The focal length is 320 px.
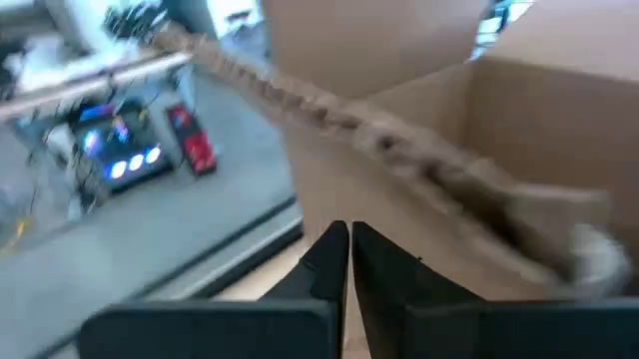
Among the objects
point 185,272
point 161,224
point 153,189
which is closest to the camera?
point 185,272

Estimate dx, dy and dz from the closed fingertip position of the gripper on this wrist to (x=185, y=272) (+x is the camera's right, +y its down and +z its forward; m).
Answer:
(-0.685, 0.428, 1.478)

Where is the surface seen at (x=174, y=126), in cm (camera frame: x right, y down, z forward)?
(-106.2, -40.3, 231.3)

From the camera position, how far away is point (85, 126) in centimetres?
205.6

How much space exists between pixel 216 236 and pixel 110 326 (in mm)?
1839

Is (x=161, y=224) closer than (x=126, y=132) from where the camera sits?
Yes

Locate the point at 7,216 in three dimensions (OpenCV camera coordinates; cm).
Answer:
(-193.5, 21.4, 197.0)

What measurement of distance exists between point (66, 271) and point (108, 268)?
239 mm

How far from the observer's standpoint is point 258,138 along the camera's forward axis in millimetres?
2618

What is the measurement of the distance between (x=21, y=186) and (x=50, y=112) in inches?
20.02

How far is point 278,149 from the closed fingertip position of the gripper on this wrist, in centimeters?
236.2

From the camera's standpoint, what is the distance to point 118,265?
1.694 m

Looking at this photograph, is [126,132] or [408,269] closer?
[408,269]

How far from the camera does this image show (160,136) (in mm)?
2367

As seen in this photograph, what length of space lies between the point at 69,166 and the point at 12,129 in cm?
33.6

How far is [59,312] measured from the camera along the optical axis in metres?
1.508

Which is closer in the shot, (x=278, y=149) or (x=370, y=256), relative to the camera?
(x=370, y=256)

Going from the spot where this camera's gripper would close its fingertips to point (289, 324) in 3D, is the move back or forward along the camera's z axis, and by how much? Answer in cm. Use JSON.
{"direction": "back", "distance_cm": 7.5}

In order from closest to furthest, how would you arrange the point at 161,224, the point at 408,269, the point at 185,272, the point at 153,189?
the point at 408,269
the point at 185,272
the point at 161,224
the point at 153,189

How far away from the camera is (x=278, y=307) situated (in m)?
0.035

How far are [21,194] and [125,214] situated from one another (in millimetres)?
647

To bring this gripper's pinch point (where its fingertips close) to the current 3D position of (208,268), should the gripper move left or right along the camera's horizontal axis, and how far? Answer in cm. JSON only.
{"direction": "left", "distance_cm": 56.1}

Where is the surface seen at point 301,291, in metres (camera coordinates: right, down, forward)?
(-0.004, 0.021, 0.062)

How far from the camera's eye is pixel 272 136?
2.605 meters

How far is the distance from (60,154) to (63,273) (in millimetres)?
799

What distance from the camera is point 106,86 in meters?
2.099

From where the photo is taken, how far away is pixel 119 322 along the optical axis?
0.034 meters
